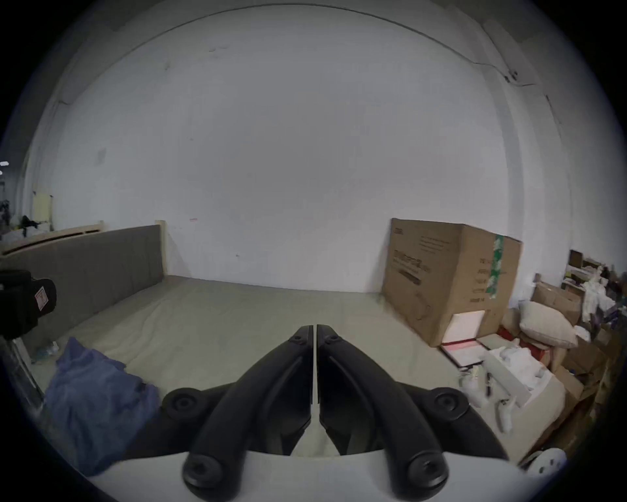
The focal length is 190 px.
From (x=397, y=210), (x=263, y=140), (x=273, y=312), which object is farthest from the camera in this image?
(x=397, y=210)

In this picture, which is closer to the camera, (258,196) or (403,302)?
(403,302)

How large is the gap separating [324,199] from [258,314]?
0.710 meters

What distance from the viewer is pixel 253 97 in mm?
886

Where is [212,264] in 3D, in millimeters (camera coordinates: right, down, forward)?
(-651, 83, 1089)

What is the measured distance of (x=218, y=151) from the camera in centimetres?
95.3

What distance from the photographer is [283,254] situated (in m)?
1.098

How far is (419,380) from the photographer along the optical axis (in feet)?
1.384

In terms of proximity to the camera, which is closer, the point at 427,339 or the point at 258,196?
the point at 427,339

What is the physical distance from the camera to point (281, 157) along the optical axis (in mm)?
985

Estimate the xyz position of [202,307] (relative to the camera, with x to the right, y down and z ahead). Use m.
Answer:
(-0.521, 0.262, 0.746)

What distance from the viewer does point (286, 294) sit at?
3.359 feet

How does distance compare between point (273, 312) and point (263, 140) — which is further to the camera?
point (263, 140)

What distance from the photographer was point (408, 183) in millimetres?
1041

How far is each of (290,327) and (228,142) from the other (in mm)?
1100

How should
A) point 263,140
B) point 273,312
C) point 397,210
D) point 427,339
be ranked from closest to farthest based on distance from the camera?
point 427,339 < point 273,312 < point 263,140 < point 397,210

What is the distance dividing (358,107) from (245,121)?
718 mm

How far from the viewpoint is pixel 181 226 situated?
103.0 cm

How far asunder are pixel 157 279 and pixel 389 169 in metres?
1.653

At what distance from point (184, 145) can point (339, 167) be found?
1047 mm

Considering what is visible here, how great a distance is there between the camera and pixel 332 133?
0.966 meters

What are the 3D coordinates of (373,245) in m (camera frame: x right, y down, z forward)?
(0.370, -0.036, 1.113)

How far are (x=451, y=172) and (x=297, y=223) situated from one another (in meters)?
1.165
